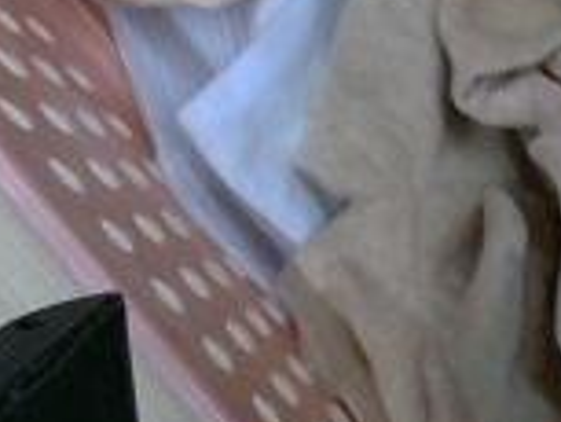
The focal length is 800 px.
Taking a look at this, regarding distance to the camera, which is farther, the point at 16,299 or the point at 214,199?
the point at 16,299

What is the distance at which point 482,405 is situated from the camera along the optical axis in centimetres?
16.6

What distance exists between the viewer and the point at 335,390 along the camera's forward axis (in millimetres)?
189

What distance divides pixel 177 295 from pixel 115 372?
0.076 m

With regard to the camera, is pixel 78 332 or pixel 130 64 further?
pixel 130 64

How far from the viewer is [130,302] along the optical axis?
14.9 cm

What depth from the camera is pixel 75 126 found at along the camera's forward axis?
0.186 metres

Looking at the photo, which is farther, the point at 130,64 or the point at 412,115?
the point at 130,64

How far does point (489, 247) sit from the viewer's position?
0.173 metres

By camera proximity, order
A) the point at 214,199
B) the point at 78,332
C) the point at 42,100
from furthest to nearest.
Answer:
1. the point at 214,199
2. the point at 42,100
3. the point at 78,332

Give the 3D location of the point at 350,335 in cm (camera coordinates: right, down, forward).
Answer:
(1.7, 2.9, 18.7)

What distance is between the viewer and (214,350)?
6.43 inches

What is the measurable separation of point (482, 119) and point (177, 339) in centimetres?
8.3

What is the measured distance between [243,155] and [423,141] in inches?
1.65

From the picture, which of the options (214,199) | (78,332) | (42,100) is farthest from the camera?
(214,199)

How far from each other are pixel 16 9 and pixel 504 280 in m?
0.133

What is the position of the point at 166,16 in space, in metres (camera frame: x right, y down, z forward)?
(-0.028, -0.050, 0.220)

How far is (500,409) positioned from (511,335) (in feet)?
0.053

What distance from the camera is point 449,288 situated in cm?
17.9

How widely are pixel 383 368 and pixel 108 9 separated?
12.0 centimetres

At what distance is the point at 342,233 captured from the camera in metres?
0.191

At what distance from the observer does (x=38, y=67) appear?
0.637ft

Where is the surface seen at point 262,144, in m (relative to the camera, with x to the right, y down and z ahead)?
(-0.003, -0.015, 0.193)
